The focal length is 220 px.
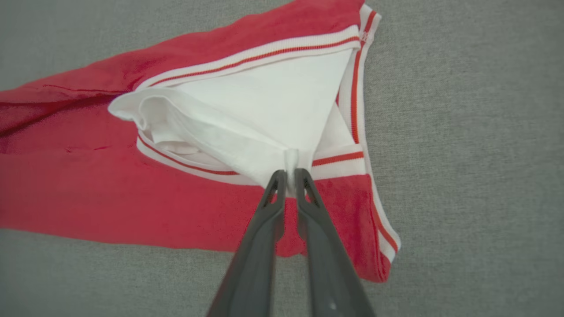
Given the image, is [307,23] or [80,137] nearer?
[307,23]

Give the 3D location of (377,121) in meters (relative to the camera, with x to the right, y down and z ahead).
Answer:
(0.062, -0.024, 0.140)

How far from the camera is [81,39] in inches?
8.43

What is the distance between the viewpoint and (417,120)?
5.34 inches

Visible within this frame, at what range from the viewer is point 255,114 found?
13.0 centimetres

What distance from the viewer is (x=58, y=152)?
18.8 centimetres

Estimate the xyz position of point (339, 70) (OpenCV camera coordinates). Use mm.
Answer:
(35, -52, 129)

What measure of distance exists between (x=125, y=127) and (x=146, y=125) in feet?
0.232

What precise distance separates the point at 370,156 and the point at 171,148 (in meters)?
0.126

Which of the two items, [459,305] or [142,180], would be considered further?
[142,180]

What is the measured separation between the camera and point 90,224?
0.173 m

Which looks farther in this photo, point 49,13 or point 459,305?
point 49,13

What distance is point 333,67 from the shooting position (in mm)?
130

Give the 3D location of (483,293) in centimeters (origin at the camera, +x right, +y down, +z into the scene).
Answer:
(11.3, 7.6, 11.5)

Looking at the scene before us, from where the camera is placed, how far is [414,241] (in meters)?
0.126

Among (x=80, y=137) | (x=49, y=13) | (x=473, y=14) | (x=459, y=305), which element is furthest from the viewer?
(x=49, y=13)

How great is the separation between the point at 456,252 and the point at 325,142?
0.098 metres

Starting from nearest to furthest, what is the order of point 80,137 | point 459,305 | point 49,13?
point 459,305 → point 80,137 → point 49,13

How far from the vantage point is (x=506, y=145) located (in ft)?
0.407

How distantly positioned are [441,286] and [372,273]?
0.045 metres

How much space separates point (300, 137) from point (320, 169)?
2.2 centimetres

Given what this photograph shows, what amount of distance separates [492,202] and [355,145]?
8.7 centimetres

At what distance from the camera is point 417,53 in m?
0.143
